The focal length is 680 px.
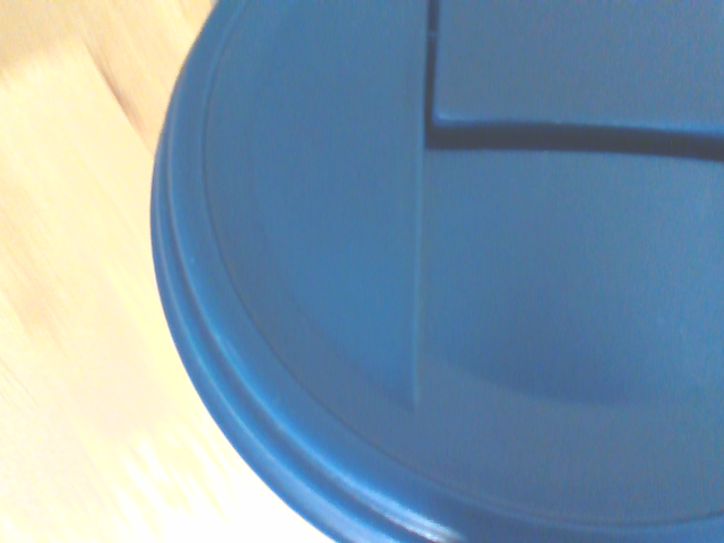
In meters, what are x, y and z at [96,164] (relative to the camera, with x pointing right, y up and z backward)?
(-0.144, 0.059, -0.375)

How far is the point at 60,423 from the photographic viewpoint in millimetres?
393

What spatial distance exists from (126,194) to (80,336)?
84 mm

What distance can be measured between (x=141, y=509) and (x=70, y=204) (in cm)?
18.2

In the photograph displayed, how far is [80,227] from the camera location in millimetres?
378

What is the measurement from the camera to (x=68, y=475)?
399 millimetres

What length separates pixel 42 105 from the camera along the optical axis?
36.9 cm

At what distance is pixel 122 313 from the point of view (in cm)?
38.6

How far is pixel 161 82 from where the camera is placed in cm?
37.5

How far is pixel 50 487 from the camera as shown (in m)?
0.399

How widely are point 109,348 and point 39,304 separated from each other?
0.044 m

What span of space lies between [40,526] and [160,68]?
271mm

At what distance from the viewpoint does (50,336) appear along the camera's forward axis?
38.4 cm

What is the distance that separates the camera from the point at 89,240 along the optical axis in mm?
379

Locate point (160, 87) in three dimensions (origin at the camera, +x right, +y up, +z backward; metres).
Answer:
(-0.109, 0.101, -0.375)

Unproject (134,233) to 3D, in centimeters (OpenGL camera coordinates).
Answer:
(-12.6, 2.2, -38.1)

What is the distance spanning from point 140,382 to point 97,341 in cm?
3.4

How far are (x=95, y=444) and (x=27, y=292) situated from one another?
3.72 inches
